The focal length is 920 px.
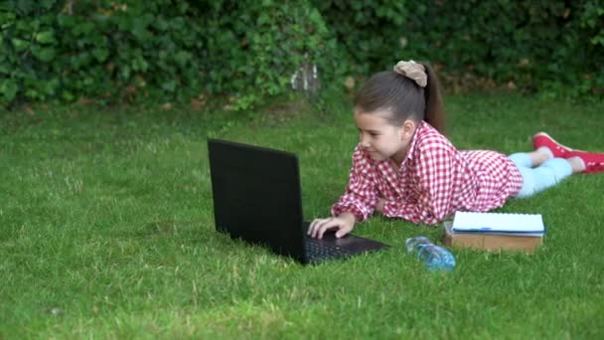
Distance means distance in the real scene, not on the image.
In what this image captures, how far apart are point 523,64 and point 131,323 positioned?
306 inches

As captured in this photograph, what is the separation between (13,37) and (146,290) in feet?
19.8

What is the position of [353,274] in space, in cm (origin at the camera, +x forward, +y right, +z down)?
(400, 22, 46)

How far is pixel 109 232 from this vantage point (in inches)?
195

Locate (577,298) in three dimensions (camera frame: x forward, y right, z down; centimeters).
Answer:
(371, 112, 52)

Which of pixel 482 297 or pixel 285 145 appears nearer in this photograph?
pixel 482 297

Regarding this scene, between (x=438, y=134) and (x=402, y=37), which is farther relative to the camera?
(x=402, y=37)

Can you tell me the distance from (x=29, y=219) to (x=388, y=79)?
7.18ft

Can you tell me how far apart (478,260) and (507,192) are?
1.46 meters

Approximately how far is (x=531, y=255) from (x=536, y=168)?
1.89 metres

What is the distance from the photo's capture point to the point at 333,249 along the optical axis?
4438 millimetres

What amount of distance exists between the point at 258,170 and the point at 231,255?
471 mm

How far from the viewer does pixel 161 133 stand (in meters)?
8.37

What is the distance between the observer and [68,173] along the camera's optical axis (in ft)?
21.3

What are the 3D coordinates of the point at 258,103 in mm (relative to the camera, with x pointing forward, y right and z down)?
(8695, -410, -627)

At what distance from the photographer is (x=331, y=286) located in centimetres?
386

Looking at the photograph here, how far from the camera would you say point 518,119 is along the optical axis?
8852 millimetres

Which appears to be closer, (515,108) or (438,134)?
(438,134)

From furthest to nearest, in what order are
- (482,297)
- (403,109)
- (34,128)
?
(34,128) → (403,109) → (482,297)

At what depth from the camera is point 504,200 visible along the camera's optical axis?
552 centimetres

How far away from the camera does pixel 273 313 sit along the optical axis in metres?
3.52

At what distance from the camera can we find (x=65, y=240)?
15.5 ft

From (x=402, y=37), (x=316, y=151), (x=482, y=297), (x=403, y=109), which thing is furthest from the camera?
(x=402, y=37)
